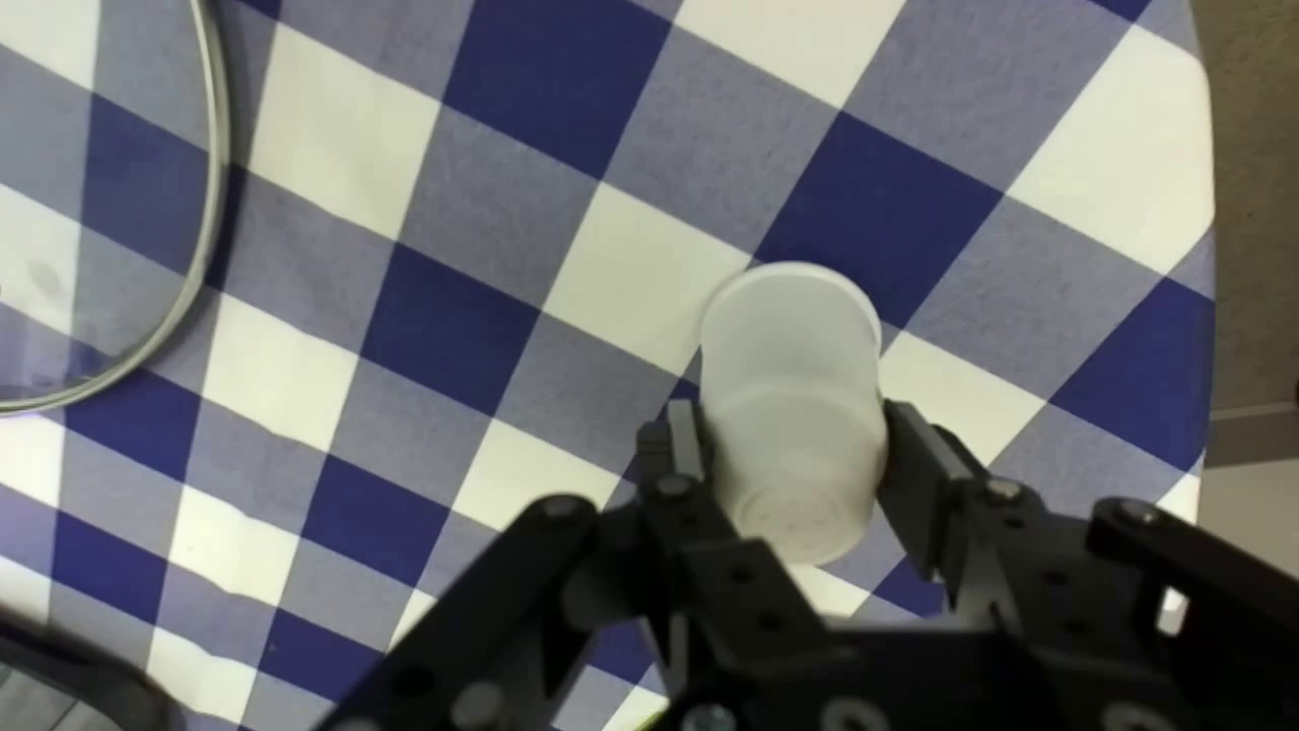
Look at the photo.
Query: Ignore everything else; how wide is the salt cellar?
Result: 1.4 inches.
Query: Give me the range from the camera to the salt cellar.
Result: 5.9 inches.
